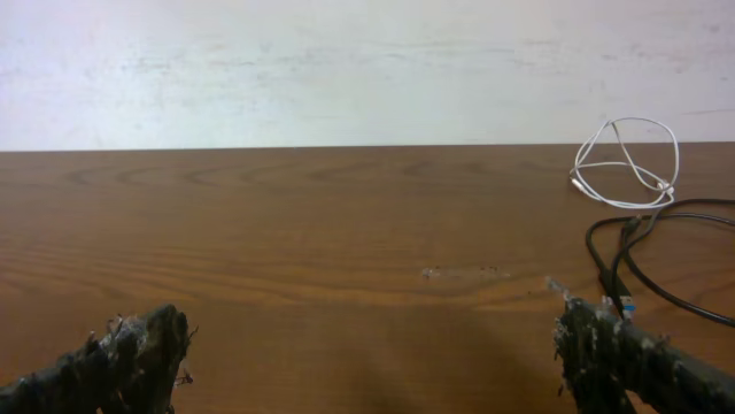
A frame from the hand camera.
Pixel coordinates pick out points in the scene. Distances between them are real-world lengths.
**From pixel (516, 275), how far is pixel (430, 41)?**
0.353m.

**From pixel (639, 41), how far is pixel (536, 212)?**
0.303m.

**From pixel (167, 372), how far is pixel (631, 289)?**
0.365m.

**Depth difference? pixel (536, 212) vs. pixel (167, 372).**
0.343m.

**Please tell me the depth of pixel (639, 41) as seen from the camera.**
0.507m.

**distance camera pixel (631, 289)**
0.321m.

